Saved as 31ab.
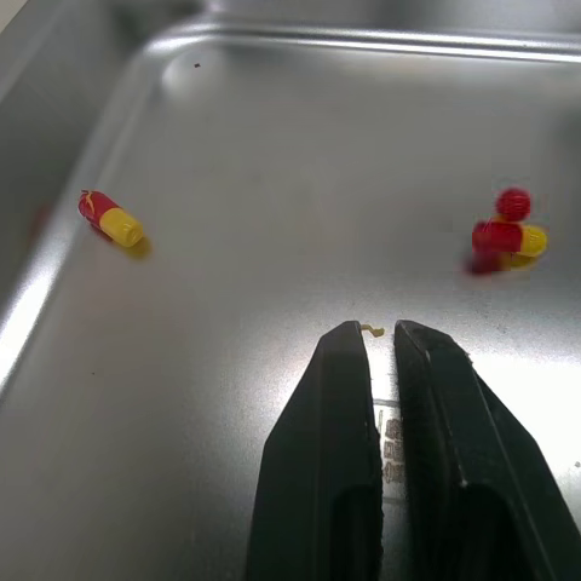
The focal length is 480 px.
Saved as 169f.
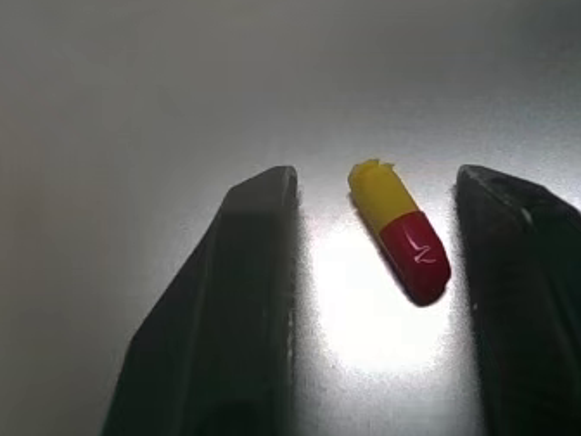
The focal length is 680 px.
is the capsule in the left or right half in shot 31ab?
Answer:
left
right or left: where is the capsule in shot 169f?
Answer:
right
